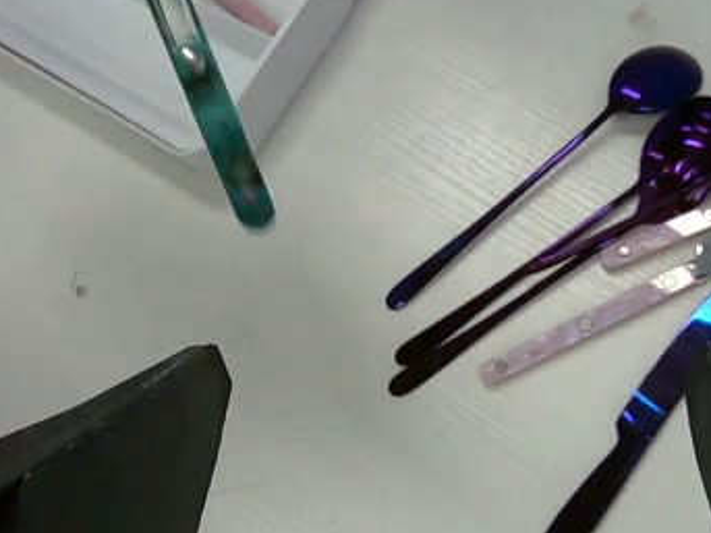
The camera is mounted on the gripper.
Would the centre of the photo get closer to the purple spoon @ (653,79) if the purple spoon @ (653,79) were nudged slightly rightward?
no

To blur out the purple spoon @ (653,79) for privacy, which half of the image can stay sharp, right or left?
left

